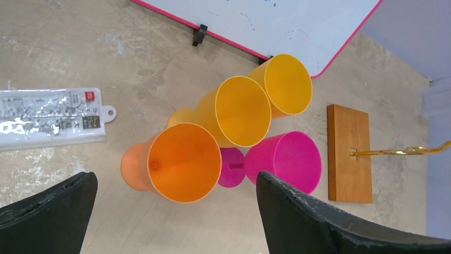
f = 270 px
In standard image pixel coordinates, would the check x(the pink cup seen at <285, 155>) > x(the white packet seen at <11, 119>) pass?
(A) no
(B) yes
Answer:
B
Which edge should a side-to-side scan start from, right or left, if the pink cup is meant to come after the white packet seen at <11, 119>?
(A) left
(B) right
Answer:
A
